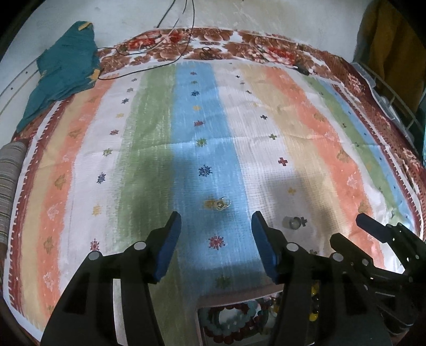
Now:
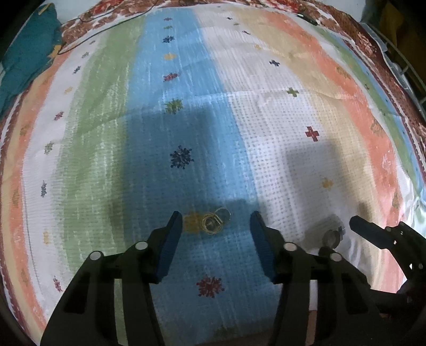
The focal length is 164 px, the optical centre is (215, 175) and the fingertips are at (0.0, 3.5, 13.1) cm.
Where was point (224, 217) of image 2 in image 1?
[227, 202]
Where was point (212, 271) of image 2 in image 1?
[218, 232]
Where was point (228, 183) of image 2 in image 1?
[230, 185]
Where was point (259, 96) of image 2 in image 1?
[251, 140]
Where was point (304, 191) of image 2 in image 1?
[275, 193]
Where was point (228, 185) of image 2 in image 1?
[230, 186]
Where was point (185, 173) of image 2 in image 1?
[207, 179]
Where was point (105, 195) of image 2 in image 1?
[155, 186]
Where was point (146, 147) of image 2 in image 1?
[184, 163]
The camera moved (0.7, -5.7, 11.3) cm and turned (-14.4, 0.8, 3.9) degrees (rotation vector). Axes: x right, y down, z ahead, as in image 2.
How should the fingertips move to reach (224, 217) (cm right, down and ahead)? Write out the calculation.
Same point in image 1: (227, 202)
Lens distortion: small
Corrected for the turn = (227, 202) rotated by (14.4, -0.8, -3.9) degrees = (225, 160)
Shift in y = 160 - 217 = -57 px
Pixels from centre = 160 - 175 = -15 px
Depth = (focal length * move down - pixels from centre * move ahead) / shift = (164 * (-5.7) - (-15) * 11.3) / (-57) = (-934.8 - (-169.5)) / (-57) = -765.3 / (-57) = 13.4 cm
Right of the camera = (x - centre x) * depth / focal length = (224 - 215) * 13.4 / 164 = 0.7 cm
Down from the camera = (y - centre y) * depth / focal length = (217 - 175) * 13.4 / 164 = 3.4 cm
Offset = (right, down, depth) - fingertips = (0.7, 3.4, 13.4) - (0.0, 3.5, 13.1) = (0.7, -0.1, 0.3) cm
Between the fingers? yes
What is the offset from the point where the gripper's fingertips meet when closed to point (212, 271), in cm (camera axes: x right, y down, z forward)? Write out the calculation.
Same point in image 1: (218, 232)
Lens distortion: too large to triangulate
Estimated depth ~ 11.9 cm
Right of the camera ~ -0.3 cm
Down from the camera ~ 7.9 cm
Offset = (right, down, depth) - fingertips = (-0.3, 7.9, 11.9) - (0.0, 3.5, 13.1) = (-0.3, 4.4, -1.2) cm
Between the fingers? no
